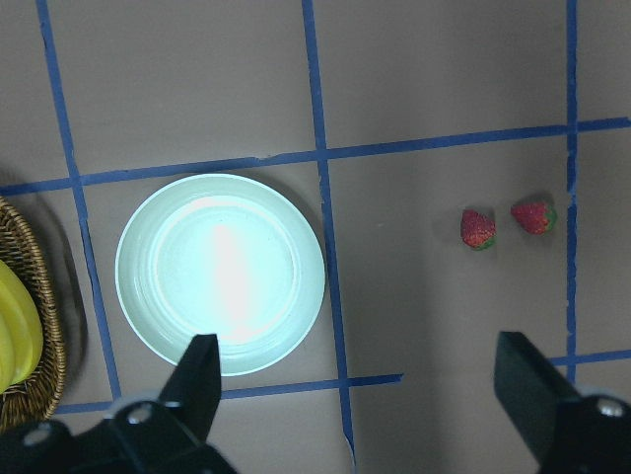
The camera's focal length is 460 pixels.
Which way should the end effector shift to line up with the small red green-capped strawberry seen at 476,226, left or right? Right.
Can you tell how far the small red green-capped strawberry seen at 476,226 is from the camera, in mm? 431 mm.
